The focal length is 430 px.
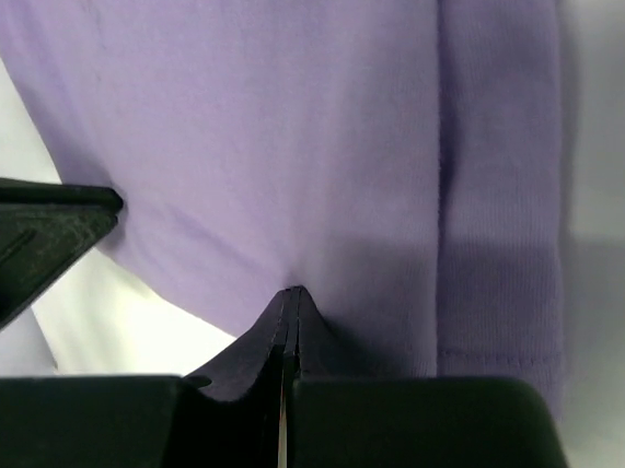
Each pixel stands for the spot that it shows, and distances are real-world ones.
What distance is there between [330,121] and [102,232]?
15.9 cm

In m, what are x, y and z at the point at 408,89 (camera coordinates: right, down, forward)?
(0.021, -0.032, 0.096)

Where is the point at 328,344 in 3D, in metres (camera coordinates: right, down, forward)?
(0.004, 0.025, 0.095)

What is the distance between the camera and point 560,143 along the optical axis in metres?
0.082

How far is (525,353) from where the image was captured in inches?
3.84

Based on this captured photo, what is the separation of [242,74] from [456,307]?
0.090m

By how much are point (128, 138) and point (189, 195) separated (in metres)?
0.045

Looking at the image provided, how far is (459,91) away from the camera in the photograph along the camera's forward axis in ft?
0.296

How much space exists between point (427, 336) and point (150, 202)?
0.141 meters

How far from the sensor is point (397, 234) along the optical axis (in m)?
0.107

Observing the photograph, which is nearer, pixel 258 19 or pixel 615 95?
pixel 615 95

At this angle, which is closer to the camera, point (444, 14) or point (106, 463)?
point (106, 463)

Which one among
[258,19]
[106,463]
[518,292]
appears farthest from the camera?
[258,19]

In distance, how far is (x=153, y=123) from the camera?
17.1 cm

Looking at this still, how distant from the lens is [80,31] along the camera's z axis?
7.18 inches

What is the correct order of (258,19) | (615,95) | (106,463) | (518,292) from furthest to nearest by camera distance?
(258,19) > (518,292) > (615,95) > (106,463)

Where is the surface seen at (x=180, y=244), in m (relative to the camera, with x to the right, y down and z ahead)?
(-0.059, 0.005, 0.192)

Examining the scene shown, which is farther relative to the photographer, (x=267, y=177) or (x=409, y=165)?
(x=267, y=177)

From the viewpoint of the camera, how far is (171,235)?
19.4 centimetres

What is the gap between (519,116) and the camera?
85 millimetres

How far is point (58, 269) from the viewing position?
21.7cm

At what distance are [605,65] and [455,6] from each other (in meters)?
0.029
